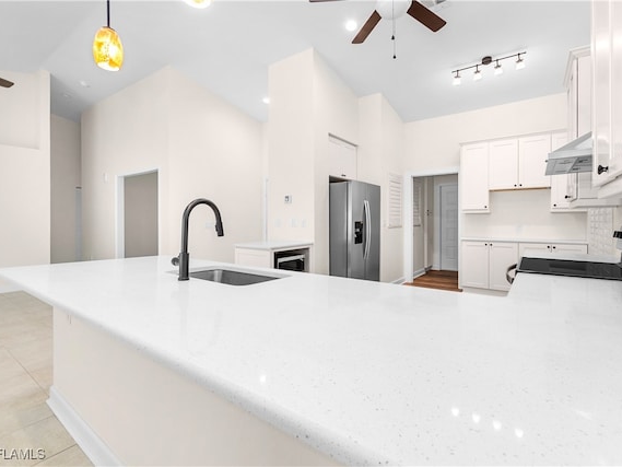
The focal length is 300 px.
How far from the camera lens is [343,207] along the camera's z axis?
13.0 ft

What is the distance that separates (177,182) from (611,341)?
4.97m

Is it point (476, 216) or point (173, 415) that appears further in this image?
point (476, 216)

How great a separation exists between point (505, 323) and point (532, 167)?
14.5ft

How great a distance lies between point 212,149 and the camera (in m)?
5.32

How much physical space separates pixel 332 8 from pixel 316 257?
2.70 meters

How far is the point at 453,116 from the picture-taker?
5082 millimetres

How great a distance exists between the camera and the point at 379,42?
11.4 feet

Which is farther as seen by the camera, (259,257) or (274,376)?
(259,257)

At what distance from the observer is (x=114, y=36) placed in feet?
6.00

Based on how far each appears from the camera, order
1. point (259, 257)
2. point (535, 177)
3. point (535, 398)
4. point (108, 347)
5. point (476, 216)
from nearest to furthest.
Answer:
point (535, 398) → point (108, 347) → point (259, 257) → point (535, 177) → point (476, 216)

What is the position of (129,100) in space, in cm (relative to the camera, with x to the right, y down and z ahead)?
(-309, -228, 530)

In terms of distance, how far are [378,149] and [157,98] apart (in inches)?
138

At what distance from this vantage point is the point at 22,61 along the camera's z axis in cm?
474

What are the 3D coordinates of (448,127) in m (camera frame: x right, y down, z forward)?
(2.35, -1.80, 5.12)

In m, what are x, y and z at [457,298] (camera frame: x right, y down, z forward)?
(0.51, 0.22, 1.05)

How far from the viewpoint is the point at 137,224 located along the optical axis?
6803 mm

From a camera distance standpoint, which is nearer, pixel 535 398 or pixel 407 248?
pixel 535 398

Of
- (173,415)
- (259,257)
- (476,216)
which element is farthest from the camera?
(476,216)

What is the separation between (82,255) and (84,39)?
423 centimetres

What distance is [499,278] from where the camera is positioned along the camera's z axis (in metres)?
4.29

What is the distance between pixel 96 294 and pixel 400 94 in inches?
185

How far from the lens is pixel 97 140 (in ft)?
19.8
